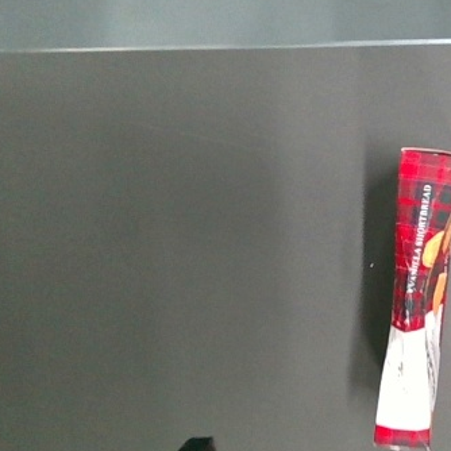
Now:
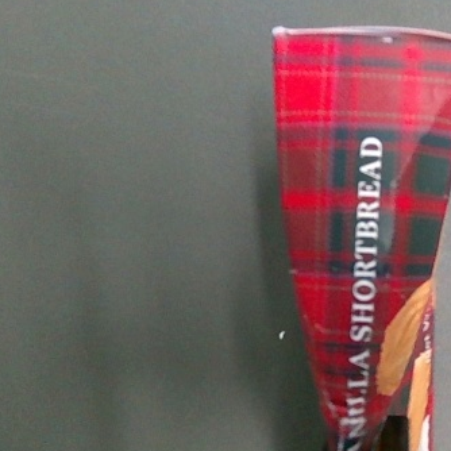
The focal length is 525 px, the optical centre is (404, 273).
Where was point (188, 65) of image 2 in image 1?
[337, 132]
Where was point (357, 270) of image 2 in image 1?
[419, 224]
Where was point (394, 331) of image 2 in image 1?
[430, 244]
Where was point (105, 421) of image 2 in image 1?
[282, 300]
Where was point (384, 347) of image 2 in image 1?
[425, 249]
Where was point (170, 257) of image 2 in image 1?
[321, 221]
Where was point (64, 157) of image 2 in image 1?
[275, 172]
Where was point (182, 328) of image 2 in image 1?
[324, 256]
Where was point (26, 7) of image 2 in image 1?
[265, 103]
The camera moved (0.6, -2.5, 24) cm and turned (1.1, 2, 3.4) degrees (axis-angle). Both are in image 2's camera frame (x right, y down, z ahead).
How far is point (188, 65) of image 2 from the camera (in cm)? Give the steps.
Match in image 1: (337, 132)
Lens distortion: small
Corrected for the turn = (337, 132) rotated by (-1.1, -2, -3.4) degrees = (311, 147)
Parallax in x = 311 − 188 = 123 px
Pixels from centre = 311 − 404 = -93 px
Depth = (focal length × move right − pixels from centre × move ahead) / parallax = (525 × 0.6 − (-93) × 24) / 123 = (315 − (-2232)) / 123 = 2547 / 123 = 20.7 cm
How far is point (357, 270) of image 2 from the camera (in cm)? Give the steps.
Match in image 1: (419, 224)
Lens distortion: small
Corrected for the turn = (419, 224) rotated by (-1.1, -2, -3.4) degrees = (398, 234)
Parallax in x = 398 − 357 = 41 px
Pixels from centre = 398 − 404 = -6 px
Depth = (focal length × move right − pixels from centre × move ahead) / parallax = (525 × 0.6 − (-6) × 24) / 41 = (315 − (-144)) / 41 = 459 / 41 = 11.2 cm
